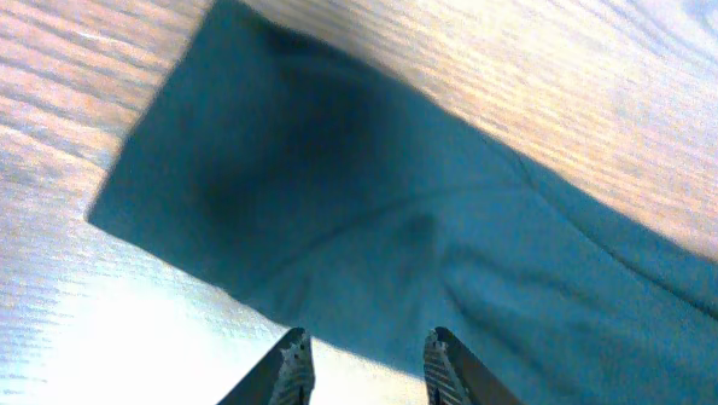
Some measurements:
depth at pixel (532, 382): 22.7 centimetres.
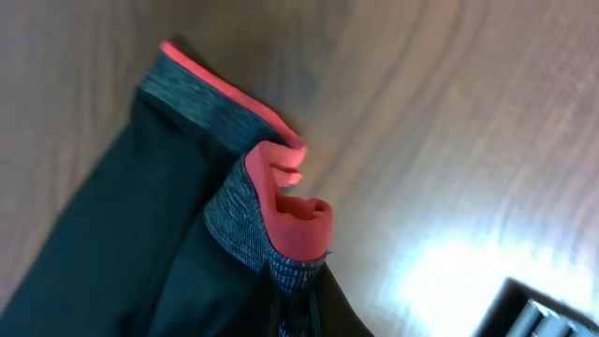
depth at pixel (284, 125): 25.7 centimetres.
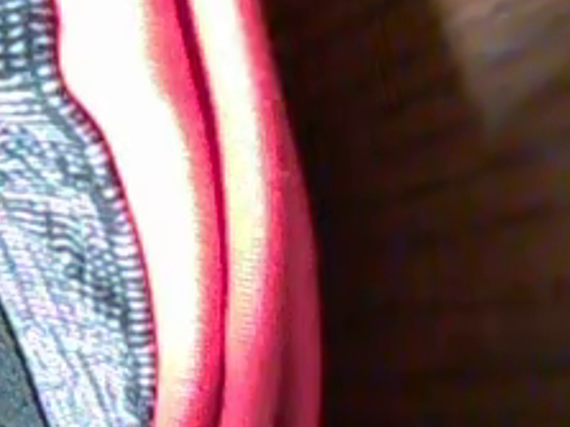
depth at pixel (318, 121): 6.7 centimetres.
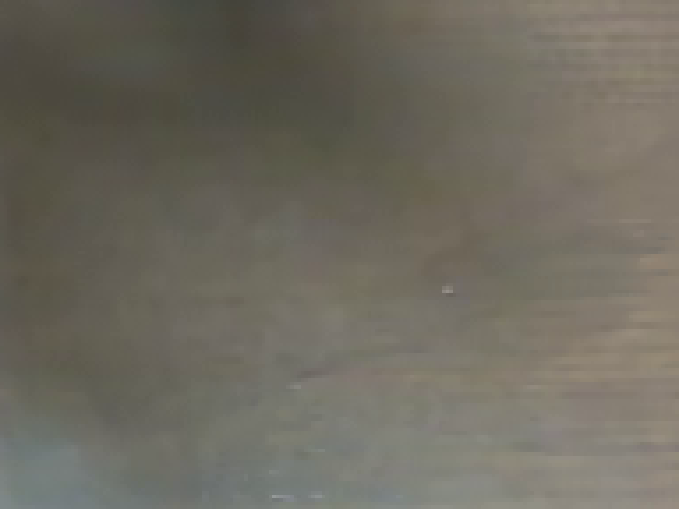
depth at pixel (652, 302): 29.9 centimetres.
